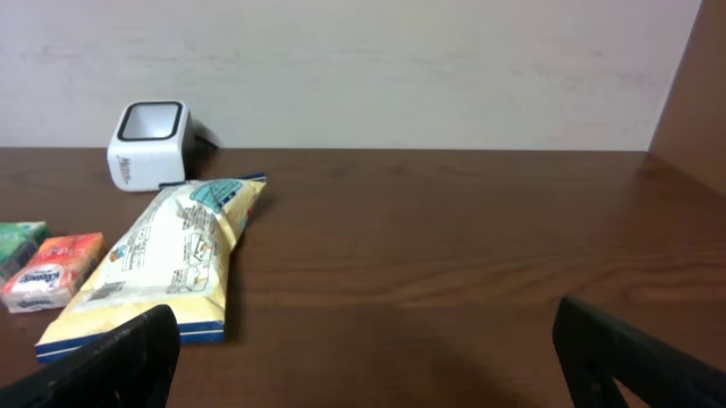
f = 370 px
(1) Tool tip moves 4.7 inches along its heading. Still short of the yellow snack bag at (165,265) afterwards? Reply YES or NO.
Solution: YES.
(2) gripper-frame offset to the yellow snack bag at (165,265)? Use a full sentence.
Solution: The hand-frame displacement from the fingertips to the yellow snack bag at (165,265) is 6.4 inches left, 4.1 inches down and 7.2 inches forward.
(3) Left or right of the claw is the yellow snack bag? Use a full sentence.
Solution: Relative to the gripper, the yellow snack bag is on the left.
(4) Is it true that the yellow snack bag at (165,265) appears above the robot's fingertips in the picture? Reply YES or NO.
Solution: YES.
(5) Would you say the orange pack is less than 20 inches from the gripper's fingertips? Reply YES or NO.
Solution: YES.
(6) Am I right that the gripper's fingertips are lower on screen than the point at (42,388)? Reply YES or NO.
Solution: NO.
